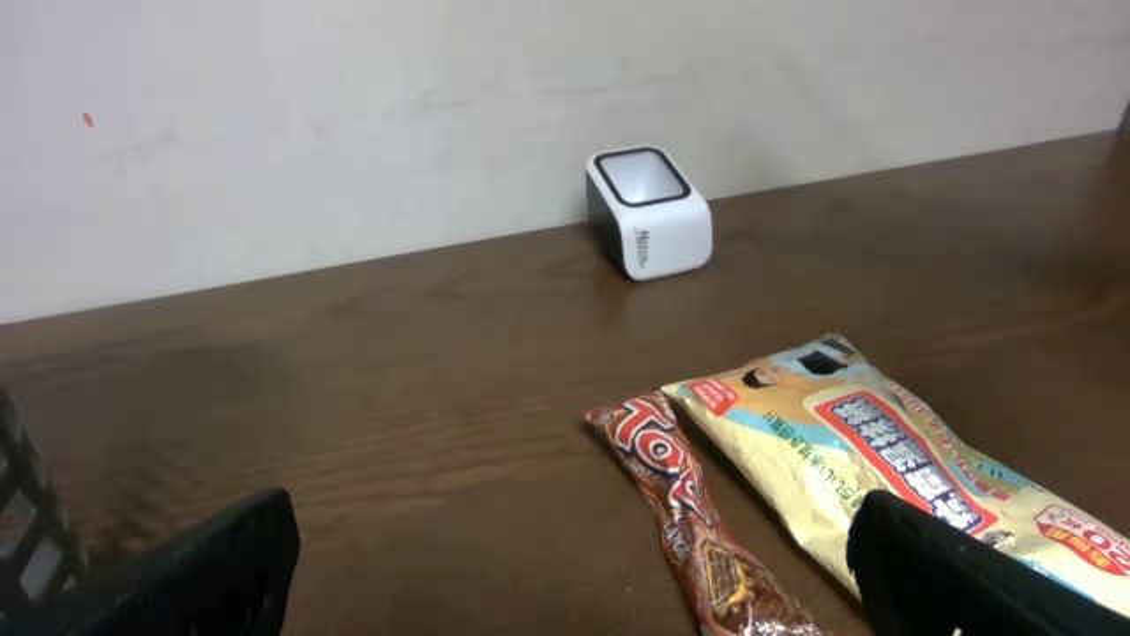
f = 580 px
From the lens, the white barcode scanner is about fifty centimetres away.
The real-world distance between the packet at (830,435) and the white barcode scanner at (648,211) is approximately twenty-seven centimetres.
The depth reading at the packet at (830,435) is twenty-eight centimetres.
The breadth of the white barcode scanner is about eleven centimetres.
